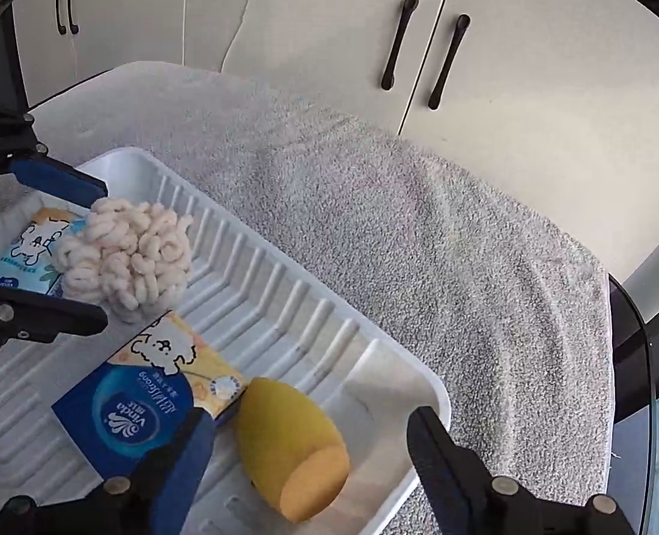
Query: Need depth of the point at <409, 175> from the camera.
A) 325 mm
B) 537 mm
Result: A)
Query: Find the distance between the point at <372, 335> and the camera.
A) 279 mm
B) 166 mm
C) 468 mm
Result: B)
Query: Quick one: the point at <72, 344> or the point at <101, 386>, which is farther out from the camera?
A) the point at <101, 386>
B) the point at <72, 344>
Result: B)
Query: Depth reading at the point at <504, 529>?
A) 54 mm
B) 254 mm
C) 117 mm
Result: A)
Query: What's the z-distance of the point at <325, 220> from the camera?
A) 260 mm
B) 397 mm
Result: A)
